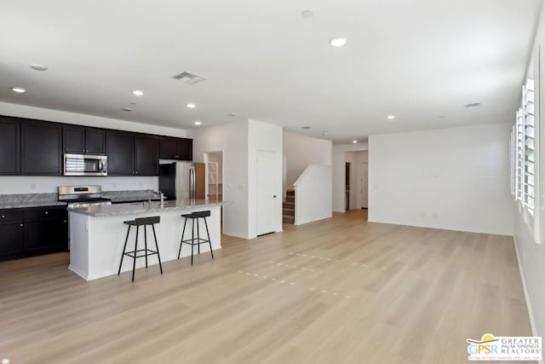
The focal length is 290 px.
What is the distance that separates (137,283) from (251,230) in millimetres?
3090

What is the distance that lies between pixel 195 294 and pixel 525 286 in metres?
4.02

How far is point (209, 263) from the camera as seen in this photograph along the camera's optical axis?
4.72 meters

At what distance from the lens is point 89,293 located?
3488 millimetres

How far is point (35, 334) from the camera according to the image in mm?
2588

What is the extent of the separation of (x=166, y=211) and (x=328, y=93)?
3.30m

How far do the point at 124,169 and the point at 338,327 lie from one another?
575 cm

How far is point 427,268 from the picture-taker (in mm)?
4477

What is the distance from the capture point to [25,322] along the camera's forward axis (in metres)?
2.79

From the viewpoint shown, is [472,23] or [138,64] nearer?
[472,23]

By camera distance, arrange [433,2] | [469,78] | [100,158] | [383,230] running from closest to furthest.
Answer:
[433,2] < [469,78] < [100,158] < [383,230]

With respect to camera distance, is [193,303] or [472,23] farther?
[193,303]

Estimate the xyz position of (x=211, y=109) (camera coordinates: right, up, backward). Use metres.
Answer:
(-1.18, 1.41, -5.58)

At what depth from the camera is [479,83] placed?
4.08 meters

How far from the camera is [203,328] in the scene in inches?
106

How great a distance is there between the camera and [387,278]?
13.2 ft

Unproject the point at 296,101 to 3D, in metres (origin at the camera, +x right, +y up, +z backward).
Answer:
(0.43, 1.40, -5.04)

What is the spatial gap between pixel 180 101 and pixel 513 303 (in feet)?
17.8

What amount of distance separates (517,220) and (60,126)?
8.87m

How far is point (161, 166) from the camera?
727 cm

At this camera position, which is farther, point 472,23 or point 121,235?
point 121,235

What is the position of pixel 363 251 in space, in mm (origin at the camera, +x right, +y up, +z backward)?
(1713, -1319, -5422)

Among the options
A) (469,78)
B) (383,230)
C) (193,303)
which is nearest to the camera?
(193,303)
